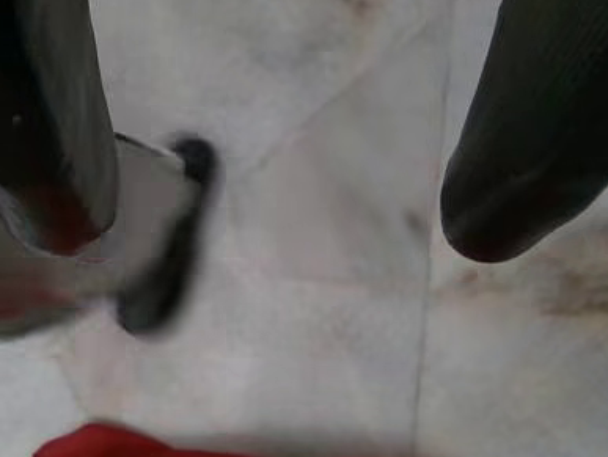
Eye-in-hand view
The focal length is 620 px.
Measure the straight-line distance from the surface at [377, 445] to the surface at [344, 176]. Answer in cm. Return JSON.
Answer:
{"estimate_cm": 25.4}
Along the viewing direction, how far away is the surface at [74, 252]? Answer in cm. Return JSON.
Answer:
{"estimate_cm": 9.2}
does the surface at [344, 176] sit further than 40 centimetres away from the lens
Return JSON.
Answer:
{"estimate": true}
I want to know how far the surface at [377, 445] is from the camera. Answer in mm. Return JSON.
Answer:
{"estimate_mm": 577}
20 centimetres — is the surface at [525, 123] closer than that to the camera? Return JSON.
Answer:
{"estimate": true}
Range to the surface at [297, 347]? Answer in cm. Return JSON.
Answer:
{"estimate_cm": 58.2}
